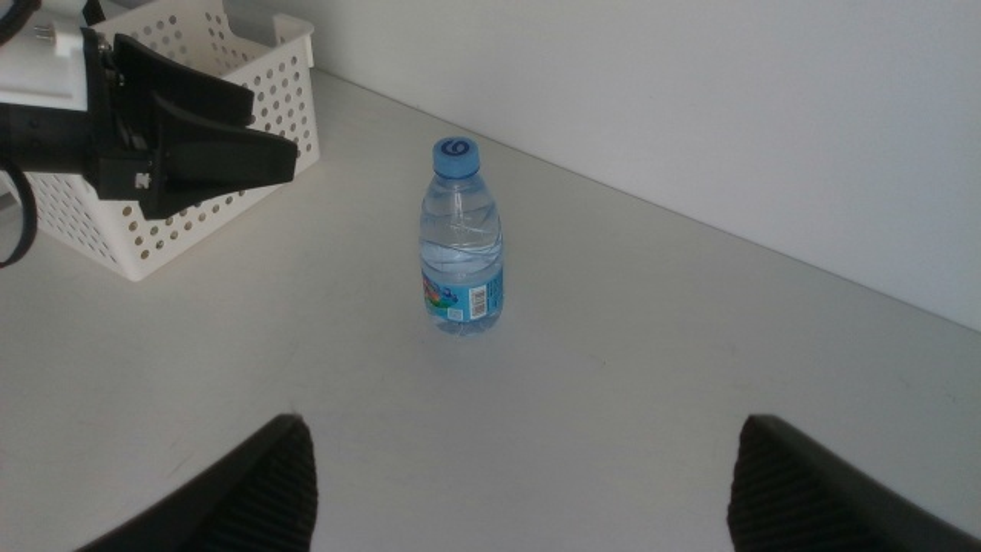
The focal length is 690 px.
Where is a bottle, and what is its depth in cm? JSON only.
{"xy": [465, 238], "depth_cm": 48.3}
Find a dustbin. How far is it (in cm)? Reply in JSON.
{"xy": [285, 105], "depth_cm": 67.2}
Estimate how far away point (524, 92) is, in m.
0.712
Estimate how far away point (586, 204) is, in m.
0.697
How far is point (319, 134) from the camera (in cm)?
79.7
